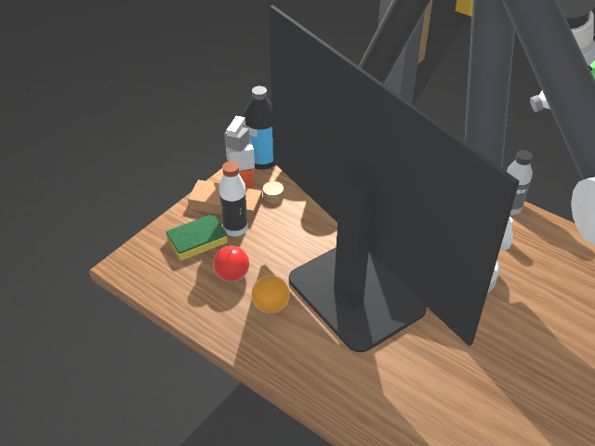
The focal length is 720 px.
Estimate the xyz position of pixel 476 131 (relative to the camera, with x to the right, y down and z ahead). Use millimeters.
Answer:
(283, -145, 1143)

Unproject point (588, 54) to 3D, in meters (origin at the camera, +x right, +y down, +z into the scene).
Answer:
(0.513, -0.298, 1.276)

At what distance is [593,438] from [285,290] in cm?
54.2

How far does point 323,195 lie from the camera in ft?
4.111

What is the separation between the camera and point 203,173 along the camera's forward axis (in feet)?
8.760

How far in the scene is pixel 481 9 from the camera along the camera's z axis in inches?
41.34

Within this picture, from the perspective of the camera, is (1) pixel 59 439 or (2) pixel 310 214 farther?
(1) pixel 59 439

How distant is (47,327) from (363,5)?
226.5 cm

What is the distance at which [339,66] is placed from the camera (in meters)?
1.047

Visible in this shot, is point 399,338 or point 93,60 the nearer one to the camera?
point 399,338

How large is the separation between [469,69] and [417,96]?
1950 millimetres

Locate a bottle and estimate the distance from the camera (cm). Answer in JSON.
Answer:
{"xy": [232, 201], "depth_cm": 135.5}

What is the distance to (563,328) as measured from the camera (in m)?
1.262

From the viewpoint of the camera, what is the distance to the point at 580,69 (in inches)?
36.27

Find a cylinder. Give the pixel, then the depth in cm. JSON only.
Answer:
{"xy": [272, 192], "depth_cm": 147.9}

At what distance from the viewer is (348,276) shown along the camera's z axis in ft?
4.079

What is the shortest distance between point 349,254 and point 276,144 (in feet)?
0.857

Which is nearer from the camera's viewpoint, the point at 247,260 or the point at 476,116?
the point at 476,116

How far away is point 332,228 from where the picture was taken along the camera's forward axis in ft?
4.719
